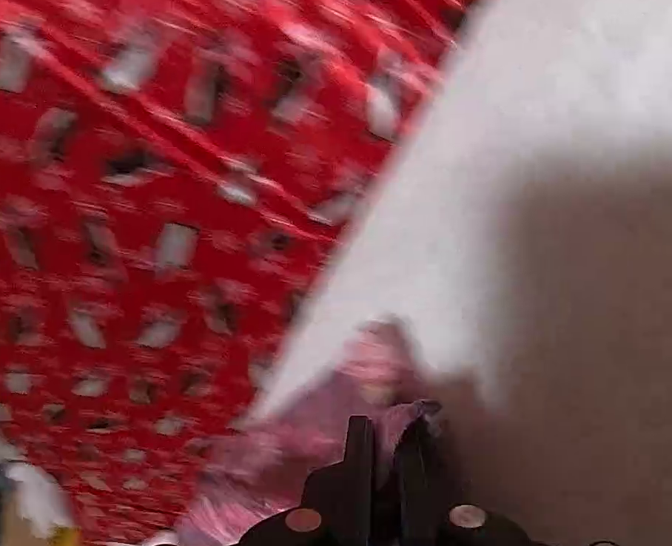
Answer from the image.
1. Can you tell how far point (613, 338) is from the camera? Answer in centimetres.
8.6
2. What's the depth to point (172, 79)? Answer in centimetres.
21.9
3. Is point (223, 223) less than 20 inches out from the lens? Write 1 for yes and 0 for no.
1
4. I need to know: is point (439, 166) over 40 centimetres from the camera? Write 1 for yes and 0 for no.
0
